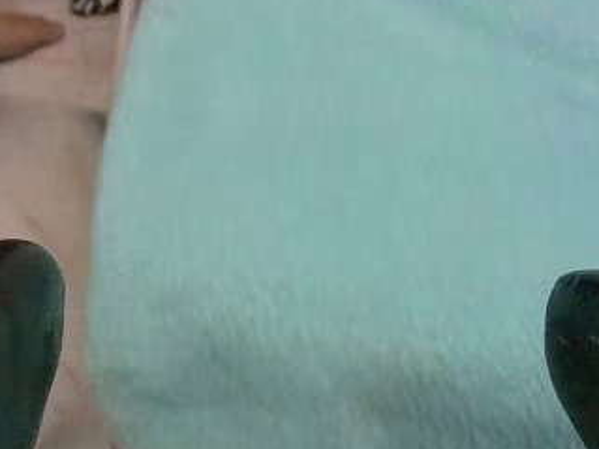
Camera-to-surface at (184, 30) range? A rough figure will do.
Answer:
24 cm.
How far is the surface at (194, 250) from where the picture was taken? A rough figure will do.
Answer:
18 cm.
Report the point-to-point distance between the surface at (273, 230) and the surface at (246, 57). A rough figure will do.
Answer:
7 cm.
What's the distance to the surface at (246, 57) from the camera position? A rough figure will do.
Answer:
23 cm.
